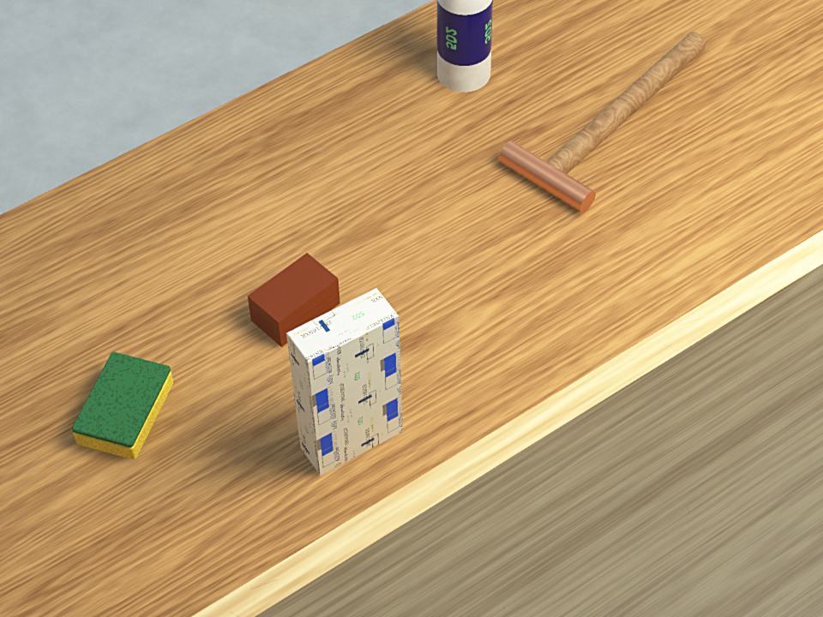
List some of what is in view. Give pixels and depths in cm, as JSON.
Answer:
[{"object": "box", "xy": [346, 380], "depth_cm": 149.7}, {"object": "hammer", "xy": [597, 130], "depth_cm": 182.0}]

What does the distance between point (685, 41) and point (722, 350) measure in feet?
2.965

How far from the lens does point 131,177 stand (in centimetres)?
182.1

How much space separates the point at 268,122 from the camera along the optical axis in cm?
186.8

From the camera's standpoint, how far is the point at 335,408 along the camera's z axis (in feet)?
4.982

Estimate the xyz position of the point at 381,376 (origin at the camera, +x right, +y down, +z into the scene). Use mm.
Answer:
(-27, 61, 1524)

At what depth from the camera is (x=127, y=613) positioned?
150.2cm

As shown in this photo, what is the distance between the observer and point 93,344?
1.684 meters

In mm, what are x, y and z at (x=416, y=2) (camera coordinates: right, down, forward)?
(9, -593, 3292)

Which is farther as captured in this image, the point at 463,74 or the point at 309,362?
the point at 463,74

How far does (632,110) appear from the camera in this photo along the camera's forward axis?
1848mm

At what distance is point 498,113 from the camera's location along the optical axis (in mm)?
1871

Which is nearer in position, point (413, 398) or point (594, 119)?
point (413, 398)

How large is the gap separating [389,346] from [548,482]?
0.476 metres

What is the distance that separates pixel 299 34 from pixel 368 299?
6.041 ft

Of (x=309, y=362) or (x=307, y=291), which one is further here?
(x=307, y=291)

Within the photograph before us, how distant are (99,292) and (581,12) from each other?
0.657 m

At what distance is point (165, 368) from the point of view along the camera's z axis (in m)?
1.631
